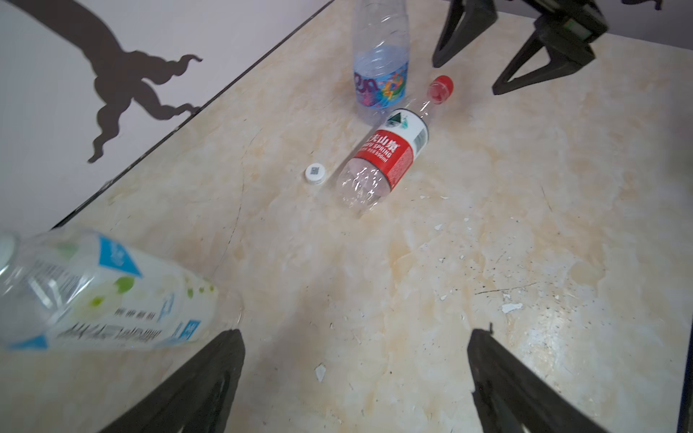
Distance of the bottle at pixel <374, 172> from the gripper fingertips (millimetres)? 204 mm.
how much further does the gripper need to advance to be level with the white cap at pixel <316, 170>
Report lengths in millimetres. 271 mm.
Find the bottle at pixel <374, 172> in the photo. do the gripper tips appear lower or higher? Lower.
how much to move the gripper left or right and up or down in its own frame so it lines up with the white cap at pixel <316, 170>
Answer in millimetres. 47 mm to the left; 25 mm down.
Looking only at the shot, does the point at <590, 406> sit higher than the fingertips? No.
